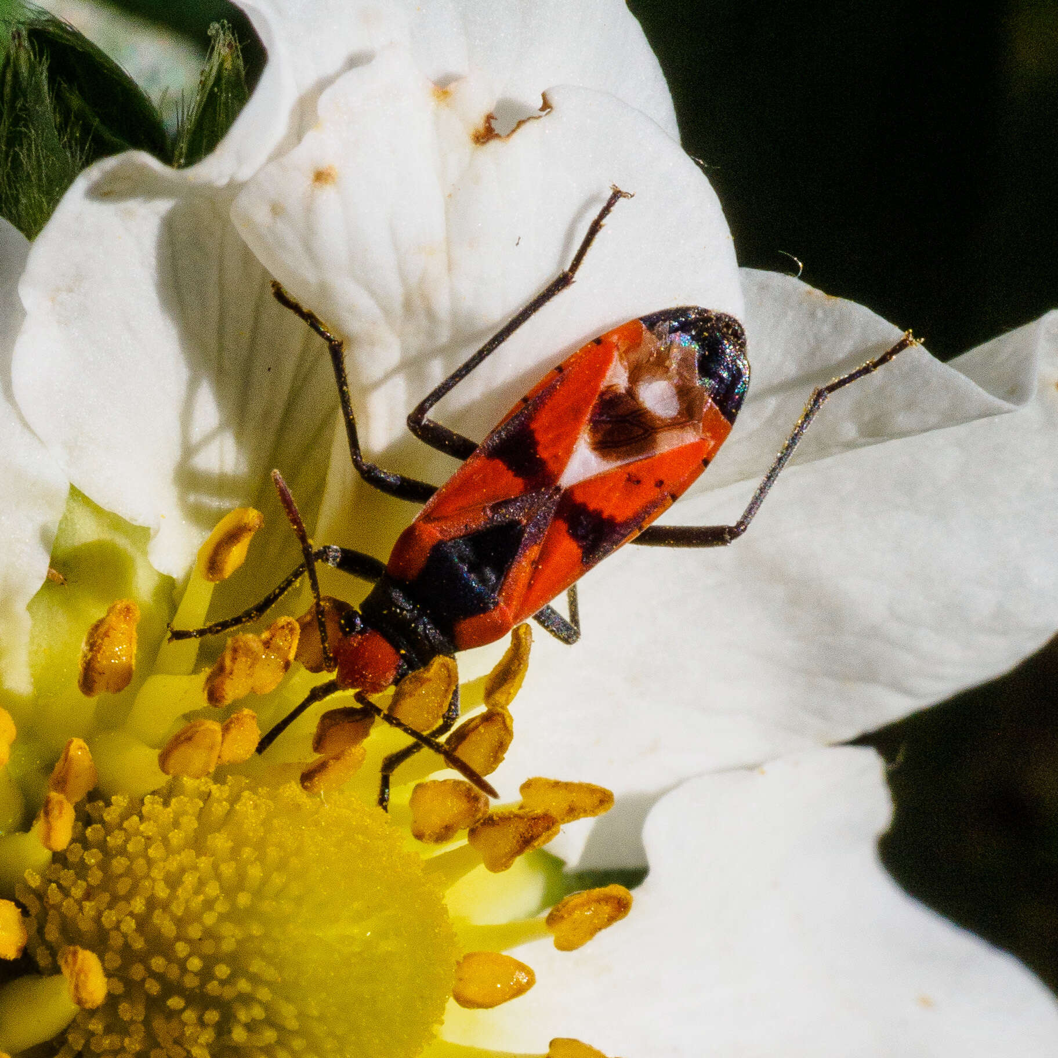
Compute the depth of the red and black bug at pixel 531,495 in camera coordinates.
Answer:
Relative to the camera, the red and black bug at pixel 531,495 sits at a depth of 1.5 inches.
